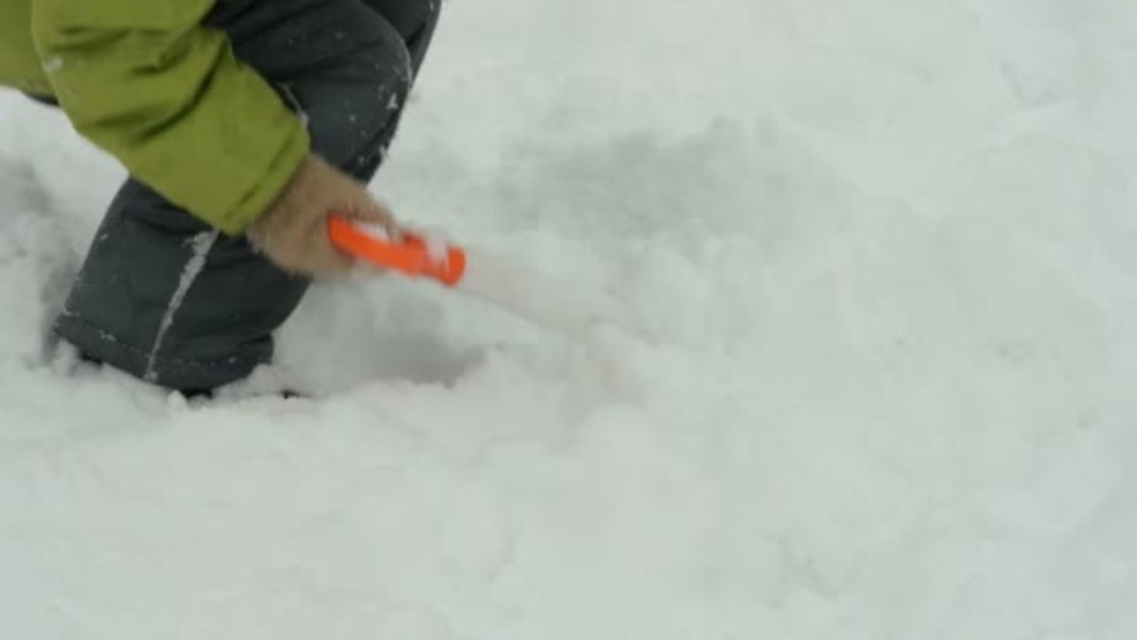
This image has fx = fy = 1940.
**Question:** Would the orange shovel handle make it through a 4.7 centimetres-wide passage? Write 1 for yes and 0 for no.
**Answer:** 1

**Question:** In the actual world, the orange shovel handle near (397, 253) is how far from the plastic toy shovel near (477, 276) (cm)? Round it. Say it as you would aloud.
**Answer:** ten centimetres

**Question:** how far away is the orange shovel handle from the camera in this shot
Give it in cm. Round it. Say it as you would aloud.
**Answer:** one hundred thirty-seven centimetres

